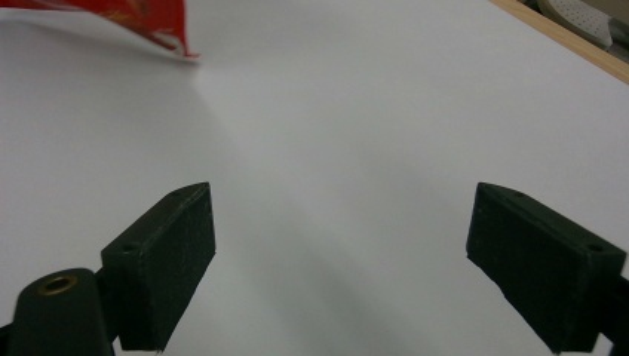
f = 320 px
shallower of point (141, 239) and point (82, 27): Point (141, 239).
point (272, 100)/point (519, 28) farther from lens: Point (519, 28).
lens-to-point (169, 104) distance: 0.209 m.
point (196, 100) depth value: 0.214 m.
